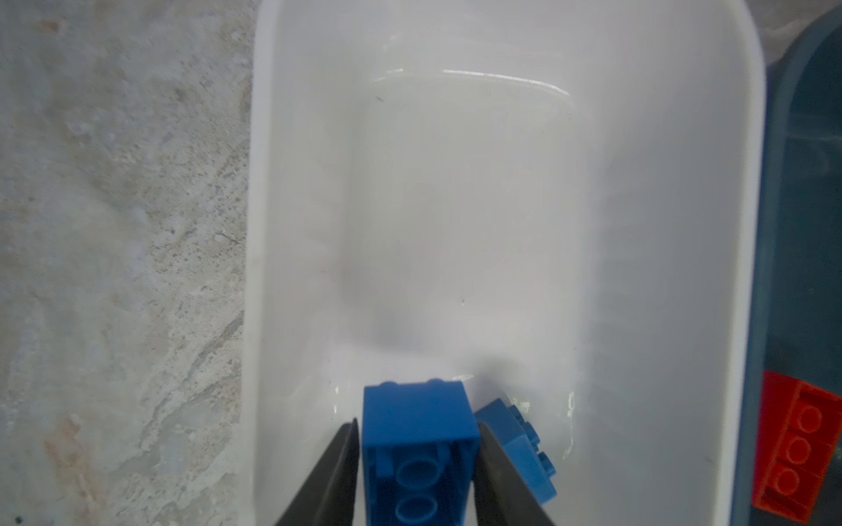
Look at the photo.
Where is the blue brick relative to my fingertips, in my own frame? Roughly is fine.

Right: 3 mm, up: 17 mm and back: 11 mm

